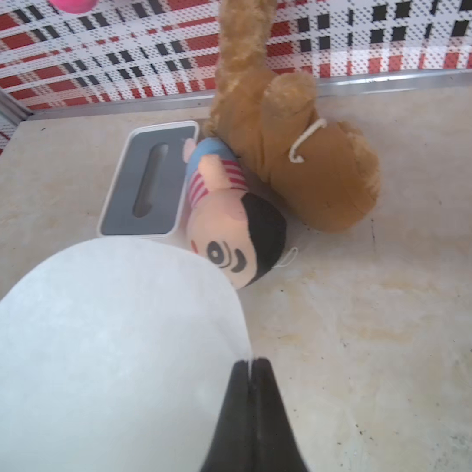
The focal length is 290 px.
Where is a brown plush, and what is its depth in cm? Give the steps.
Position in the image: (262, 109)
Opposite edges: (219, 22), (342, 230)
Span in the image = √((342 − 219)² + (230 − 22)²) = 242 px
True span ≈ 27.3 cm
Distance from the camera = focal length × true span / span in the image = 290 × 27.3 / 242 = 32.7 cm
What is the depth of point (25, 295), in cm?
10.5
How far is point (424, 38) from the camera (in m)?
0.447
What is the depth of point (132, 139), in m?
0.465
